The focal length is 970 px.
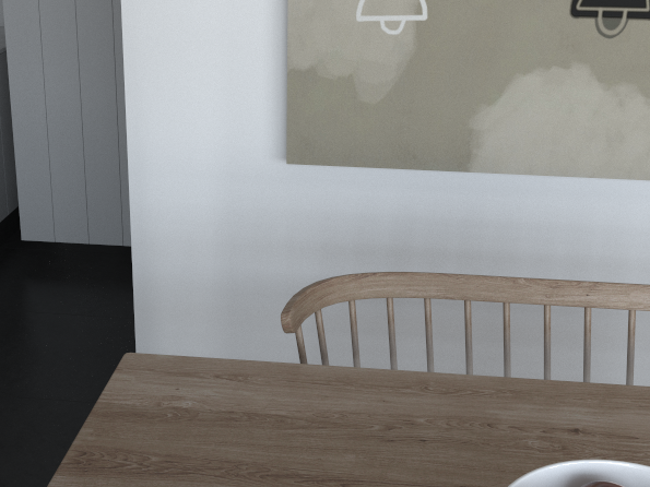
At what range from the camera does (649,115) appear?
250 centimetres

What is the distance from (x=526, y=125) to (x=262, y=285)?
2.94 feet

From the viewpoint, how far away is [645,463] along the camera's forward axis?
1.50 m

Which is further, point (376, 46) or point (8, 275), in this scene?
point (8, 275)

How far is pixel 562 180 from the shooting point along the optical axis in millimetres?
2654

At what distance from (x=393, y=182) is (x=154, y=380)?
119 cm

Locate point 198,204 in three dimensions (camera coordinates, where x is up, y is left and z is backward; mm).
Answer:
(113, 366, -2783)

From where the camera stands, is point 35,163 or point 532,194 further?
point 35,163

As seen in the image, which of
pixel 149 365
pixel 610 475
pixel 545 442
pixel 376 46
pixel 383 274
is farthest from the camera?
pixel 376 46

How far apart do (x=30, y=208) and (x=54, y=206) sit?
0.35 ft

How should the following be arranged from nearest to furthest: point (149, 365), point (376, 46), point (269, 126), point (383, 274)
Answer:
point (149, 365) → point (383, 274) → point (376, 46) → point (269, 126)

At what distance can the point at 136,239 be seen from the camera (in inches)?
112

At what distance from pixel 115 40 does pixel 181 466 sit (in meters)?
2.72

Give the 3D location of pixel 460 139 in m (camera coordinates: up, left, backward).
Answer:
(0.28, -0.36, -2.58)

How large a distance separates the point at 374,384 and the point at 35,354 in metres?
2.18

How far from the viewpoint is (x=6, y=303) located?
12.8 feet

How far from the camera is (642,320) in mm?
2794

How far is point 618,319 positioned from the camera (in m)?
2.80

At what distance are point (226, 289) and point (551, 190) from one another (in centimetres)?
98

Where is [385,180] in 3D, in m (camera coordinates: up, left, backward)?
(0.18, -0.17, -2.70)

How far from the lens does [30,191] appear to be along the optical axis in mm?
4139

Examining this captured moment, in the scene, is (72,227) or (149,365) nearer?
(149,365)

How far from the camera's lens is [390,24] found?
247cm
